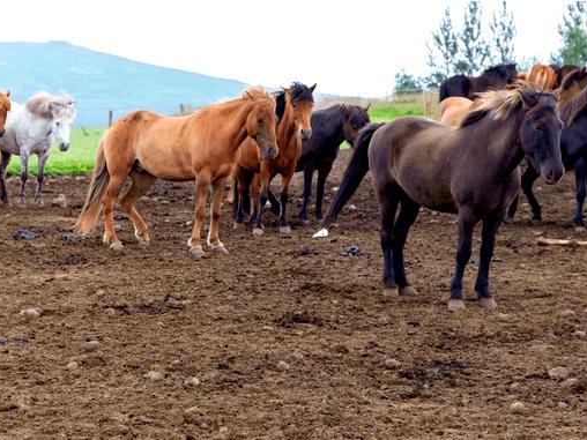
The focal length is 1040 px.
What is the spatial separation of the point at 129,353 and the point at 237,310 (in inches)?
62.4

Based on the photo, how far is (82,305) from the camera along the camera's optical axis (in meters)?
8.29

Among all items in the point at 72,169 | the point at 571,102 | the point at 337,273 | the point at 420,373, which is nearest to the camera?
the point at 420,373

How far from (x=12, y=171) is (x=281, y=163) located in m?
8.96

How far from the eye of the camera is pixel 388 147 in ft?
29.5

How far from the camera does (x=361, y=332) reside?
7.50 metres

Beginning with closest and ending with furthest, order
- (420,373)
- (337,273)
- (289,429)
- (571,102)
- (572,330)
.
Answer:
(289,429) → (420,373) → (572,330) → (337,273) → (571,102)

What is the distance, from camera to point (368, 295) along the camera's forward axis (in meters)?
8.92

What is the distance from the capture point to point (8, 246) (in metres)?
11.4

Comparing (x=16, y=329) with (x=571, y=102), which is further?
(x=571, y=102)

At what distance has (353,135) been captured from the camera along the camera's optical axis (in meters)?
14.7

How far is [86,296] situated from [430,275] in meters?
3.28

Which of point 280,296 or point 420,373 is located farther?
point 280,296

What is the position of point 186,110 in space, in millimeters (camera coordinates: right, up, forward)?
(-4411, 4530, 42945)

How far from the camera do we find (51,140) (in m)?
16.5

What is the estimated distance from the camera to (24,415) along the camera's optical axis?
5388 mm

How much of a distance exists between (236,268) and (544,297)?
301 centimetres

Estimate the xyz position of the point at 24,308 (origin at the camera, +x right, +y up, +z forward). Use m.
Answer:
(-2.09, -0.69, 8.10)

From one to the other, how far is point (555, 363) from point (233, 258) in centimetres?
486

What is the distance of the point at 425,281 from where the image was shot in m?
9.63

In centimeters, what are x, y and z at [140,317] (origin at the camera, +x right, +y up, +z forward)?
(-116, -73, 788)

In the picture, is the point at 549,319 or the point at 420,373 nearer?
the point at 420,373

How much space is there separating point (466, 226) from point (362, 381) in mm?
2446
